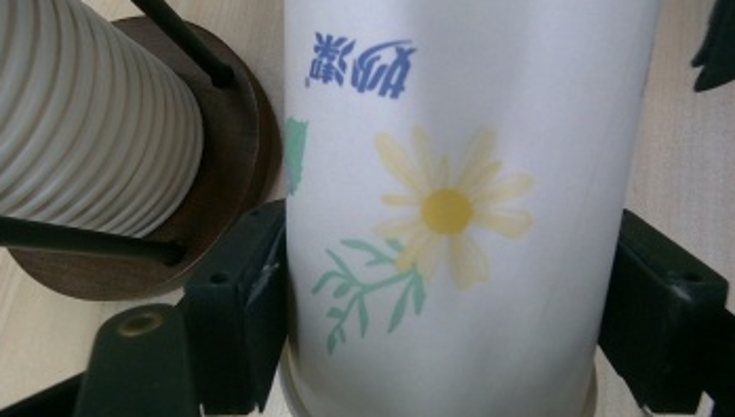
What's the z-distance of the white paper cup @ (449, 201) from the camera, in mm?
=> ~49 millimetres
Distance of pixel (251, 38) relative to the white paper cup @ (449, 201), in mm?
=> ~159 millimetres
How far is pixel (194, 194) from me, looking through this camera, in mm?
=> ~159 millimetres
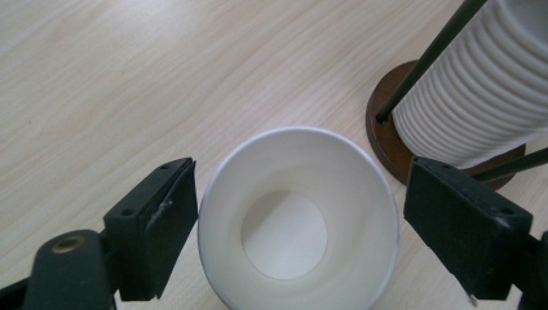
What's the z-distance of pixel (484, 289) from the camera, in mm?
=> ~63 millimetres
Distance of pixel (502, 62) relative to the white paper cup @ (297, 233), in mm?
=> ~132 millimetres
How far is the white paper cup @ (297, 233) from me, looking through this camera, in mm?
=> ~177 millimetres
